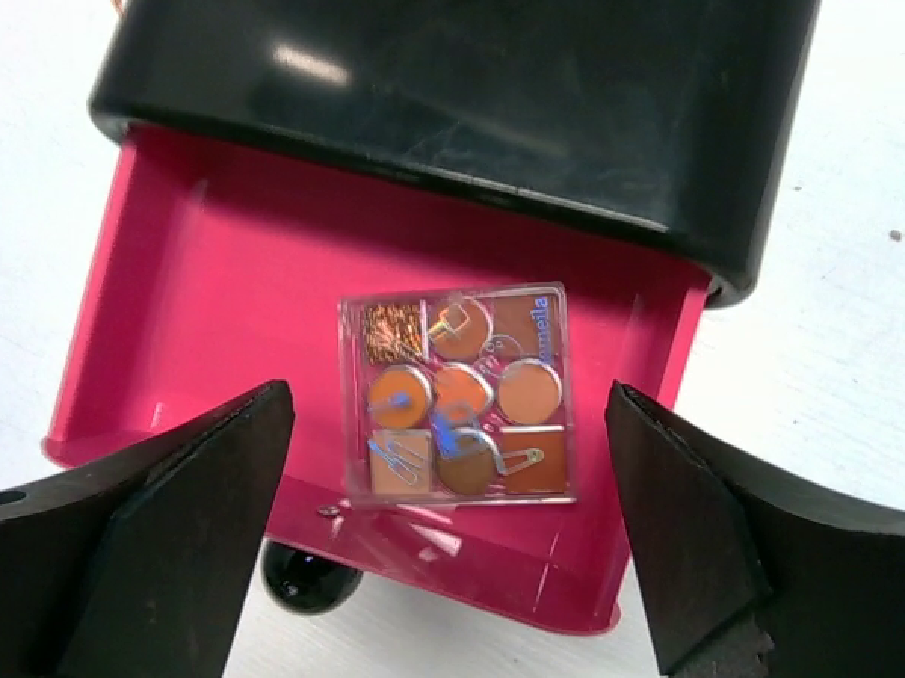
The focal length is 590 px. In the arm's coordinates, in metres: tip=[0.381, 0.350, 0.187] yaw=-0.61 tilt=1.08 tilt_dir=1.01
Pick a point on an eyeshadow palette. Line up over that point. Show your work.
Eyeshadow palette: pixel (454, 375)
Going straight down, the gripper lands at: (464, 407)
Offset right in the picture ≈ -0.003 m
Offset up in the picture ≈ 0.010 m
Picture right, in the arm's axes = (cos(yaw), sin(yaw)) = (cos(-0.61), sin(-0.61)) = (0.820, -0.573)
Picture up, in the arm's axes = (-sin(yaw), cos(yaw)) = (0.573, 0.820)
Move = offset right × picture right + offset up × picture up = -0.003 × (0.820, -0.573) + 0.010 × (0.573, 0.820) = (0.003, 0.010) m
Goal = tip + move = (0.381, 0.350) + (0.003, 0.010) = (0.384, 0.360) m
Distance to move = √(0.003² + 0.010²) = 0.010 m
Already lined up (within 0.02 m)? 0.010 < 0.02, so yes
